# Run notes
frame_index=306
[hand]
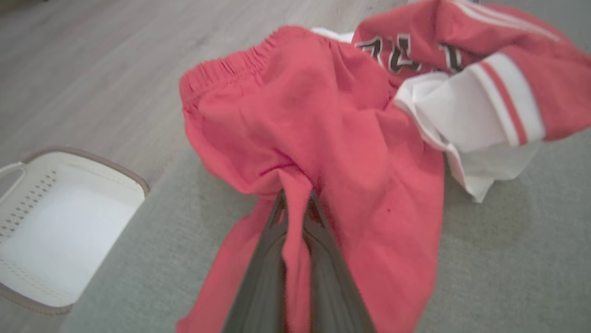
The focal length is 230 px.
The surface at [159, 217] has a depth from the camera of 167 mm.
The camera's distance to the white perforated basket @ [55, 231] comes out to 430 mm.
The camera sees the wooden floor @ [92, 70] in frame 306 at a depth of 777 mm.
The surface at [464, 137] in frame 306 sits 122 mm from the camera.
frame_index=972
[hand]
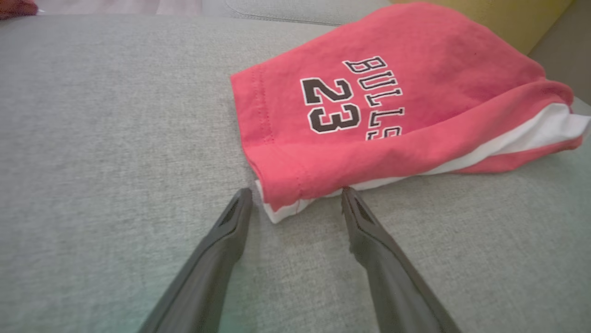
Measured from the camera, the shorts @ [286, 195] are 97 mm away.
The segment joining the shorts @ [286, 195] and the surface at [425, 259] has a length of 73 mm.
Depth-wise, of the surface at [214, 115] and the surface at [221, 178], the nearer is the surface at [221, 178].
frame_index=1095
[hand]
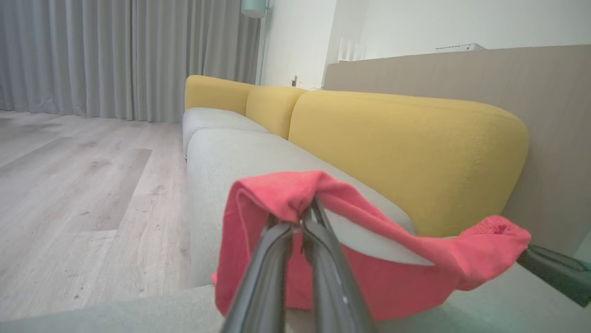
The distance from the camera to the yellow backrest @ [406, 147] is 720 mm.
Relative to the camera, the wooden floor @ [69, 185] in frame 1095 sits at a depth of 1114 mm.
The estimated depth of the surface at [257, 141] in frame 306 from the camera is 118 mm.
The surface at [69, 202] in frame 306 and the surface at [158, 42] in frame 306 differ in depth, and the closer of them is the surface at [69, 202] in frame 306.
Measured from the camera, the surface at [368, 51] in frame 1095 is 1696 mm away.
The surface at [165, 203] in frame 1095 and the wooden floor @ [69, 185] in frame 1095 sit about 530 mm from each other.
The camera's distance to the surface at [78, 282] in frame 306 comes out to 388 mm.
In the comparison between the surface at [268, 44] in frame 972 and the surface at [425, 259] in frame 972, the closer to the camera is the surface at [425, 259] in frame 972.
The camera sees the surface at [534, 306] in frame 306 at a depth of 130 mm.
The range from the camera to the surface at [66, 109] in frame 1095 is 2582 mm.
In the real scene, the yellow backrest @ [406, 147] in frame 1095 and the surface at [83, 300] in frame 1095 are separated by 1041 mm, point to point.
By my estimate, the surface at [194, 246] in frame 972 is 89 mm from the camera.
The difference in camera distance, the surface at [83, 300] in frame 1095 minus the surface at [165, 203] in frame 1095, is -528 mm.
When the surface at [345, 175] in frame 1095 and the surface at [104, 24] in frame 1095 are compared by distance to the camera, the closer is the surface at [345, 175] in frame 1095.
